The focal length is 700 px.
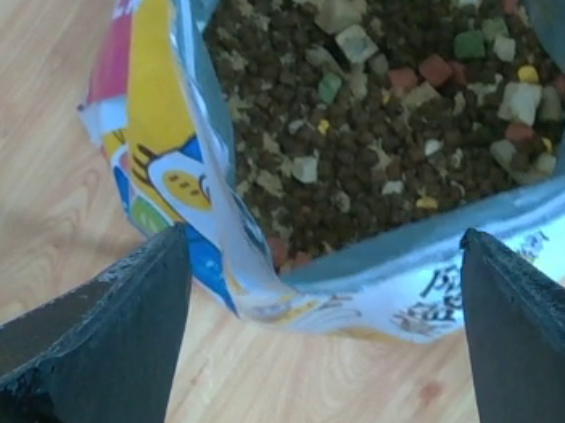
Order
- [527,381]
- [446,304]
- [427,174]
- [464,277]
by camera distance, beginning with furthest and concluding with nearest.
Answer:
[427,174], [446,304], [464,277], [527,381]

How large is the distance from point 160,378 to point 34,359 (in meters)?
0.05

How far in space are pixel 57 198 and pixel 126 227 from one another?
4.9 cm

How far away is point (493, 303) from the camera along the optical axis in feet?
0.39

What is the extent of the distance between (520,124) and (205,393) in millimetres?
281

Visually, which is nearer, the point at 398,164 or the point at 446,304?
the point at 446,304

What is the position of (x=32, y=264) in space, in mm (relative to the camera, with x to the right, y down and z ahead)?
(-165, 35, 478)

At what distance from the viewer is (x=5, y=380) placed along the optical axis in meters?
0.07

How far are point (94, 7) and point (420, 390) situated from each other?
0.33m

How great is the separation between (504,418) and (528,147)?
0.23m

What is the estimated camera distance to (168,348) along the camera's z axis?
13.2 cm

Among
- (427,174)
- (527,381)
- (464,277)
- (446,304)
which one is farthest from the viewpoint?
(427,174)

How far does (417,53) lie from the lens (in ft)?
1.13

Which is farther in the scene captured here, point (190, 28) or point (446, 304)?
point (446, 304)

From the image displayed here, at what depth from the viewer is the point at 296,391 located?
47.7cm

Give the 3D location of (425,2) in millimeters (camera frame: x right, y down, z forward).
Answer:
(72, -104, 337)

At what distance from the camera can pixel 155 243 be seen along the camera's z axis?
134mm

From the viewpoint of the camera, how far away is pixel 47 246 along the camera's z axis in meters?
0.48

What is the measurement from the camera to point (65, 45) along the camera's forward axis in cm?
45.8

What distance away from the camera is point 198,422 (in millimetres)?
484

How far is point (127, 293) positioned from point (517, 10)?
0.973ft

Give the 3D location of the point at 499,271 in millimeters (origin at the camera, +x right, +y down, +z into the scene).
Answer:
(37, 10, 117)

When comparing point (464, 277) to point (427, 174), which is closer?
point (464, 277)
